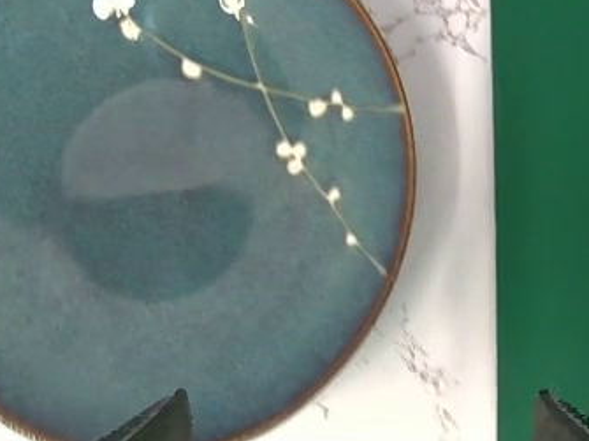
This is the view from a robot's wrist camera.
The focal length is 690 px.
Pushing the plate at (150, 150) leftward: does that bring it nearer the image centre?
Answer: no
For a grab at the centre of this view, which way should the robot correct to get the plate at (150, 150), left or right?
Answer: left
